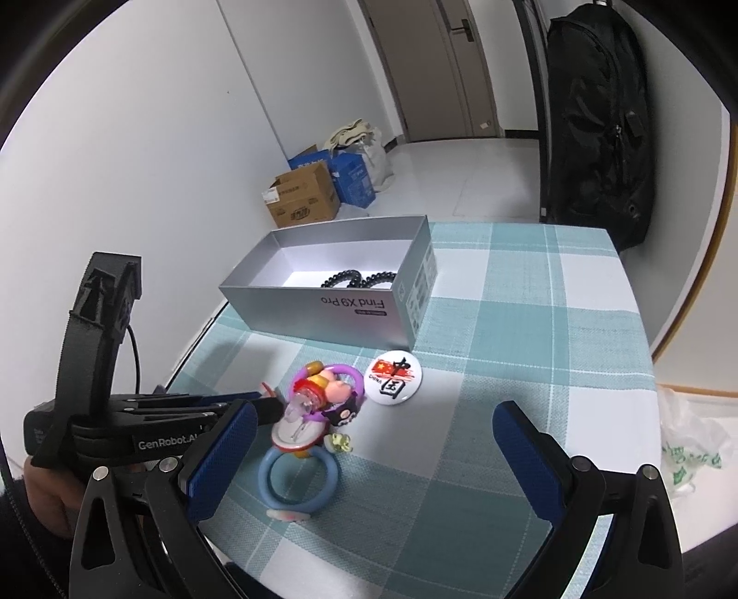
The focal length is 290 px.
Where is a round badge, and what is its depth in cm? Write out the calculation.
Position in the image: (393, 377)
Edge pixels: (364, 377), (421, 377)
Size in pixels = 421 − 364 = 57 px
Actual size ≈ 4.1 cm
Depth = focal length × actual size / size in pixels = 290 × 4.1 / 57 = 20.9 cm
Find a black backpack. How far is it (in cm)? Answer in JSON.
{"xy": [600, 184], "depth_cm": 28.3}
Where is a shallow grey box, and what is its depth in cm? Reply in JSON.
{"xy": [275, 290], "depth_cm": 20.9}
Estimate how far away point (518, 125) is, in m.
1.664
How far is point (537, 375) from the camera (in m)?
0.165
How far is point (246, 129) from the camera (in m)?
0.937
